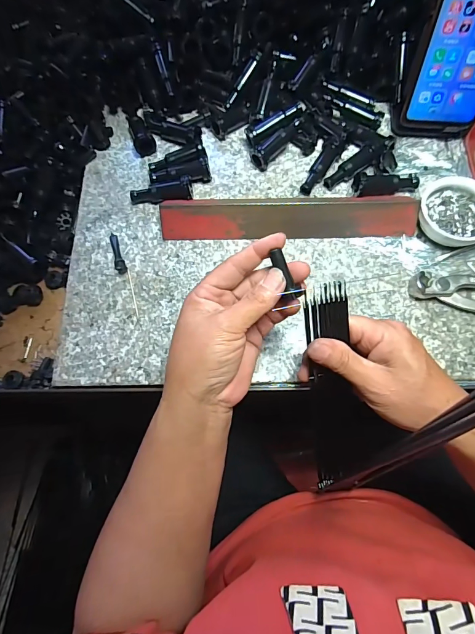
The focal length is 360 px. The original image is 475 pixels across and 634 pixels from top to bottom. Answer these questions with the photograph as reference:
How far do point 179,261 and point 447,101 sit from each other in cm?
33.0

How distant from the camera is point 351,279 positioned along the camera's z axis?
14.21 inches

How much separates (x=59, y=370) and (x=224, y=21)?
43.3 cm

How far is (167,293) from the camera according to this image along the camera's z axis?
364 mm

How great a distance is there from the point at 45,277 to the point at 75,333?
90 millimetres

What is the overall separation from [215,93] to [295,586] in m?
0.48

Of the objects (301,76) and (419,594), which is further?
(301,76)

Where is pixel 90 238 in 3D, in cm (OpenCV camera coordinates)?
(-15.8, -8.5, 38.8)

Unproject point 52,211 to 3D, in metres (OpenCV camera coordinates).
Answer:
(-0.208, -0.119, 0.406)

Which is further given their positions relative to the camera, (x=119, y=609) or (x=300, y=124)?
(x=300, y=124)

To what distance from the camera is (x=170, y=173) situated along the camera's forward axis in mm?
391

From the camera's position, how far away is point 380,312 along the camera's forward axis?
349 mm

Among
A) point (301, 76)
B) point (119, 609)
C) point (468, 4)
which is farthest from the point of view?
point (301, 76)

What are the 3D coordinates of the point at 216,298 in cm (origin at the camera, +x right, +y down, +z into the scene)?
(-1.5, -1.4, 26.7)

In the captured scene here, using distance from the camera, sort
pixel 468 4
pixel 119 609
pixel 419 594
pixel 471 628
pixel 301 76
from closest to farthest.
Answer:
pixel 471 628
pixel 419 594
pixel 119 609
pixel 468 4
pixel 301 76

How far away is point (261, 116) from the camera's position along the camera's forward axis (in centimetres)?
40.9

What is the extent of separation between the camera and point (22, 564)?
1.02 metres

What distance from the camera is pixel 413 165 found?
0.41 metres

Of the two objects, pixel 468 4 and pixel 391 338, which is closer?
pixel 391 338

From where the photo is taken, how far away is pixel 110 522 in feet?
0.89

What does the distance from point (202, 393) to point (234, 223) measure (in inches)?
7.76

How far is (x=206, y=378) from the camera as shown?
236mm

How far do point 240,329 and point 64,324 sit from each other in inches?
8.13
